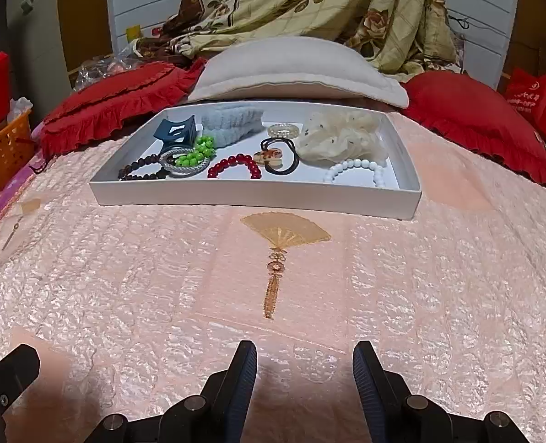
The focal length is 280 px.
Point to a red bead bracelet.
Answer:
(234, 166)

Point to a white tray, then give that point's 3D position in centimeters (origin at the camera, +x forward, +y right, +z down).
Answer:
(252, 193), at (24.9, -1.8, -2.5)

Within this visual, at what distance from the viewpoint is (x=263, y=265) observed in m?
0.206

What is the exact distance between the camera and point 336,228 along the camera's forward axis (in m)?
0.234

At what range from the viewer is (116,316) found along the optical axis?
176 millimetres

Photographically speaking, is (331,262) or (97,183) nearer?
(331,262)

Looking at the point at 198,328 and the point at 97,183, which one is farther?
the point at 97,183

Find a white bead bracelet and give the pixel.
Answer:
[355,168]

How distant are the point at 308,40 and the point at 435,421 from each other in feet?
2.030

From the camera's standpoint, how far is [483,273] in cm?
19.0

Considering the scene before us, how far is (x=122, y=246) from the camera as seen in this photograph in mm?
229

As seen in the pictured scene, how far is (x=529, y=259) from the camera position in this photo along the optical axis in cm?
19.9

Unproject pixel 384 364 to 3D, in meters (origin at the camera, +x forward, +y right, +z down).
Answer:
(0.143, 0.066, 0.084)

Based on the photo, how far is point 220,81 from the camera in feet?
1.503

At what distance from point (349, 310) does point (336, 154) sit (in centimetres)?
17.5

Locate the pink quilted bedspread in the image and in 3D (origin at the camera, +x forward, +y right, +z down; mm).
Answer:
(343, 273), at (198, 51, 37)

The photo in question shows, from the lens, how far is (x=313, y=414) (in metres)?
0.124

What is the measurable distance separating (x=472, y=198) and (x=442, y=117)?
9.10 inches

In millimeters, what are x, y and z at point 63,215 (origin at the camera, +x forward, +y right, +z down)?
(276, -255, -22)

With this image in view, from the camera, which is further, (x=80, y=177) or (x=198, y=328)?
(x=80, y=177)

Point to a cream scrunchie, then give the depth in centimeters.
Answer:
[343, 136], 29.2 centimeters

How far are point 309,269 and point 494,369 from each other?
15.5 cm
